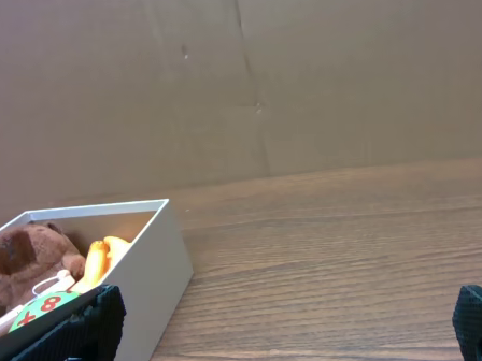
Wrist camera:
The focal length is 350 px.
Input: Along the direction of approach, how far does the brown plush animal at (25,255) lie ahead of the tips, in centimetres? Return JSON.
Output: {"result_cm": 20.4}
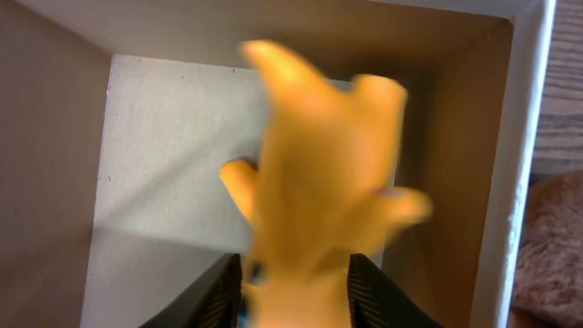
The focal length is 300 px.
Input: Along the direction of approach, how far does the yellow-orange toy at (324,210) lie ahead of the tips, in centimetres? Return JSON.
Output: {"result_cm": 2.1}
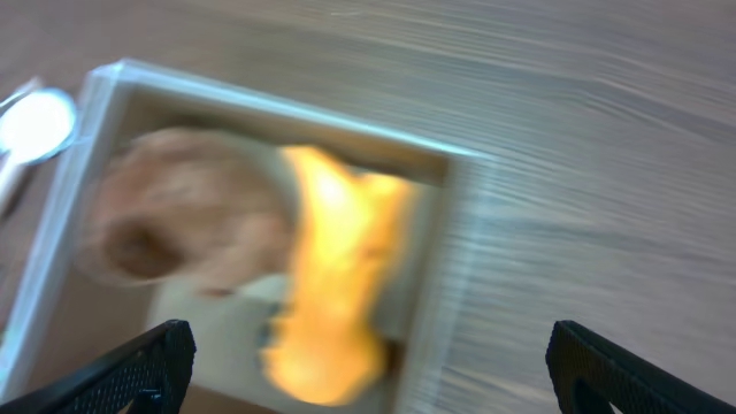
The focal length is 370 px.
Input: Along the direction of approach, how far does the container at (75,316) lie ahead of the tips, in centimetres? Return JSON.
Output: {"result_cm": 8.9}
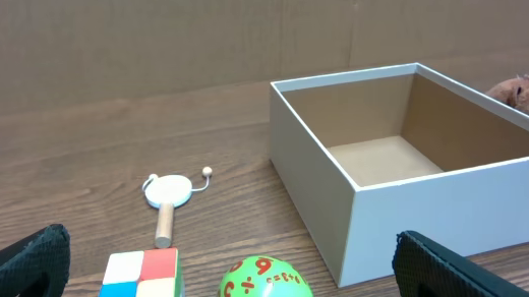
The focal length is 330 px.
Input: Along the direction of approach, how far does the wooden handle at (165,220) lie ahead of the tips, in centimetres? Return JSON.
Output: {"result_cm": 17.2}
